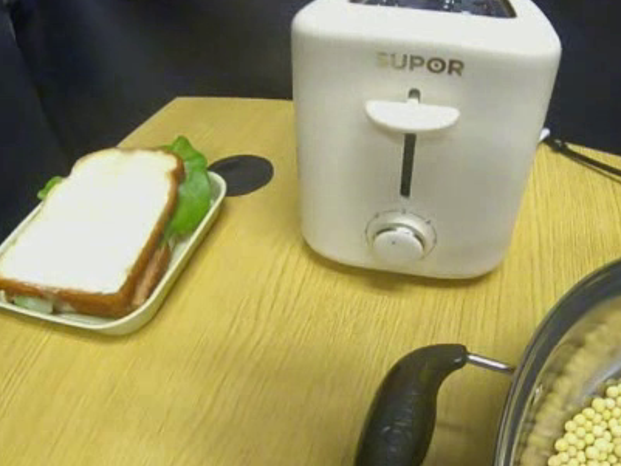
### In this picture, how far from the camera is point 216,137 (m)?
0.420 m

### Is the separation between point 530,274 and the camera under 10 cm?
nope

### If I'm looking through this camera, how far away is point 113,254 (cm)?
25.3 cm

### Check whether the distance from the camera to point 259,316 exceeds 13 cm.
yep

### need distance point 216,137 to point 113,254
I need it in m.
0.199 m

